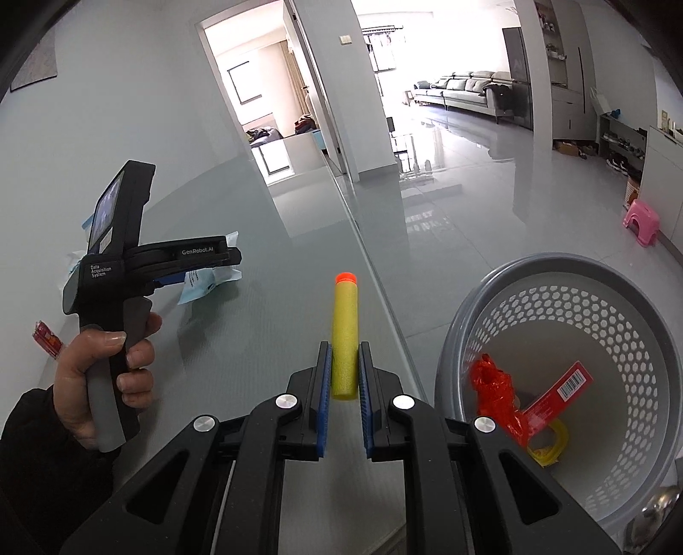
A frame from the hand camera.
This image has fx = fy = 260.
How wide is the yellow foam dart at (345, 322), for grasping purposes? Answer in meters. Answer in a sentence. The yellow foam dart at (345, 322) has a width of 0.013 meters.
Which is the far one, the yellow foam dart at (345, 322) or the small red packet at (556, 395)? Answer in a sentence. Given the yellow foam dart at (345, 322) and the small red packet at (556, 395), the farther one from the lens is the small red packet.
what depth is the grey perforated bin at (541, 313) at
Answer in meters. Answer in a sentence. The grey perforated bin at (541, 313) is at a depth of 0.238 meters.
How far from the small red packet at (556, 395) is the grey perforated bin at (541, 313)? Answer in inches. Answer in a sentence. From the grey perforated bin at (541, 313) to the small red packet at (556, 395) it is 4.0 inches.
